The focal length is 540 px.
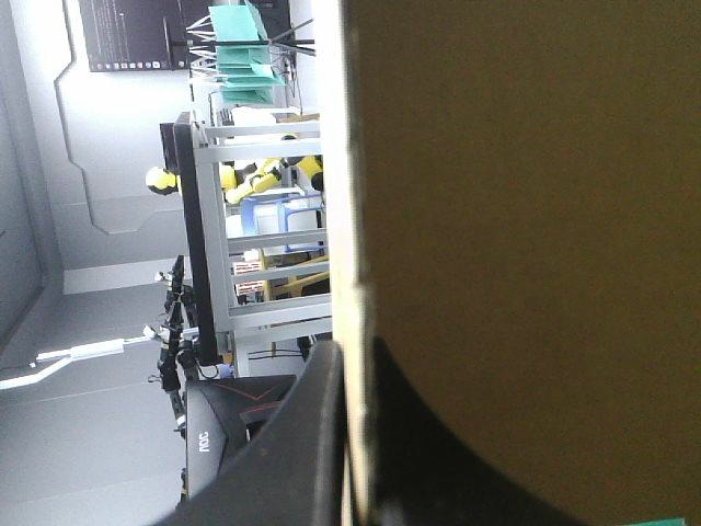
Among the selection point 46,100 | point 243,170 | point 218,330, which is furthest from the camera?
point 46,100

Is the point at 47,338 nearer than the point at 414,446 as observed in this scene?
No

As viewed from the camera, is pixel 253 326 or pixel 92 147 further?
pixel 92 147

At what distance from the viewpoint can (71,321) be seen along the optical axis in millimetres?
5067

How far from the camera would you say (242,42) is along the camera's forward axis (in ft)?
9.828

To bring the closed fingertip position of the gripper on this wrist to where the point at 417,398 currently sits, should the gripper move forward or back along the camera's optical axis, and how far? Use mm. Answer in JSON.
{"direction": "back", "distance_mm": 31}

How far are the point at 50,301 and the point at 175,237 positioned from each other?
1.343m

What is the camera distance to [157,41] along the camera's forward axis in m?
4.651

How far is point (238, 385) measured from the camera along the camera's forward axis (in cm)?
183.2

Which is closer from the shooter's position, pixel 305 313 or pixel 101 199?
pixel 305 313

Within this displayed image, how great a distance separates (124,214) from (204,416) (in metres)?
4.125

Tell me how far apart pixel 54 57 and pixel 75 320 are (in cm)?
234.3

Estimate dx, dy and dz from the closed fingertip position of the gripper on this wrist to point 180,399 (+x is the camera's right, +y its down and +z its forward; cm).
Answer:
(-60.8, 56.8, 187.6)

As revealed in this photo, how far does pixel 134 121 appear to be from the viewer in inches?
195.25

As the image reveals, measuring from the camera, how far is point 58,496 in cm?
323.6

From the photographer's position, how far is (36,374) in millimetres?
2348

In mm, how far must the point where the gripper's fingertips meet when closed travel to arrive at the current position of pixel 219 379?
1856

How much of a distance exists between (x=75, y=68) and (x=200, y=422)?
4121 mm

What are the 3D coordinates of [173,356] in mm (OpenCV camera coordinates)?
(-619, 435, 1957)

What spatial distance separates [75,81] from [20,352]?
2354 millimetres

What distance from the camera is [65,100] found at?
4.821 metres

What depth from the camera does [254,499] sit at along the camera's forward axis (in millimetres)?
63

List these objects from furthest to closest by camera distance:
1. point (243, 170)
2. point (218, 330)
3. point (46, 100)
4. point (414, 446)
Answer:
point (46, 100) → point (243, 170) → point (218, 330) → point (414, 446)

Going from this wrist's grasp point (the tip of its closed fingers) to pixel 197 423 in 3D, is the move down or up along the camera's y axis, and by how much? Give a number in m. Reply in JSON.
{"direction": "down", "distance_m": 0.541}

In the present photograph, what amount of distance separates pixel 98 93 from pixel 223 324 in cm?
382.9

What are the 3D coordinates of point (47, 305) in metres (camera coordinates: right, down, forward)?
(-2.912, 0.678, 5.343)

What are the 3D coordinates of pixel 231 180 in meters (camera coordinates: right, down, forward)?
(-0.731, -0.356, 3.466)
